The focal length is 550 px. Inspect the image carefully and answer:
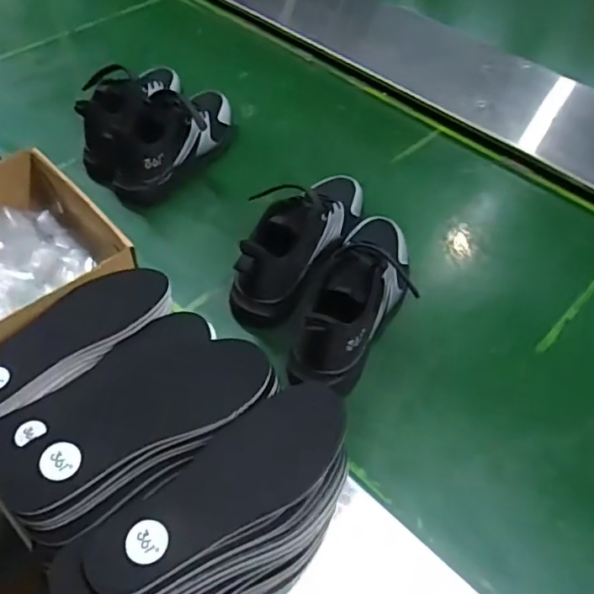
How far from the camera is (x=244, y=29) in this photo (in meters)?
1.038

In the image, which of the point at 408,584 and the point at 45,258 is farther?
the point at 408,584

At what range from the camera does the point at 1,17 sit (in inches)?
44.22

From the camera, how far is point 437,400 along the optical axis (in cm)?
60.6

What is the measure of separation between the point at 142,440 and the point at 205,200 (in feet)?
1.439

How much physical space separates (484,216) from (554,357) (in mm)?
252

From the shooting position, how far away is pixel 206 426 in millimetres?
426

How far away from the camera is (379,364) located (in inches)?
24.33

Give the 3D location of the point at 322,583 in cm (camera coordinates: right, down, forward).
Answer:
(5.1, 56.5, 109.2)

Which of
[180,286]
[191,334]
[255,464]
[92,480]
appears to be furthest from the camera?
[180,286]

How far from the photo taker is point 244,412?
1.430 feet

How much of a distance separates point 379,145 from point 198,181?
11.05 inches

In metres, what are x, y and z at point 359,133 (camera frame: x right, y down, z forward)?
(0.099, -0.258, 0.872)

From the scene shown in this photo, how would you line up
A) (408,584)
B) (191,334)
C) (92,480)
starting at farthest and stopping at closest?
(408,584), (191,334), (92,480)

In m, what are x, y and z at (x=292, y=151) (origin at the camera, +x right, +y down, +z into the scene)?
(-0.007, -0.220, 0.840)

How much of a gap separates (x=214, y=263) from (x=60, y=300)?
0.231m

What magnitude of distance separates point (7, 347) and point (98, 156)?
373mm

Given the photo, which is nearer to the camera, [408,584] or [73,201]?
[73,201]

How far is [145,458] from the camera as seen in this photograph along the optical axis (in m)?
0.409

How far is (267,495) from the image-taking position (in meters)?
0.431

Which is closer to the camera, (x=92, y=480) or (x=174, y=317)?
(x=92, y=480)

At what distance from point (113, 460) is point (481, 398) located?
39.0 cm

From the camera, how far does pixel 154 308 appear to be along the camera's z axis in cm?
51.5
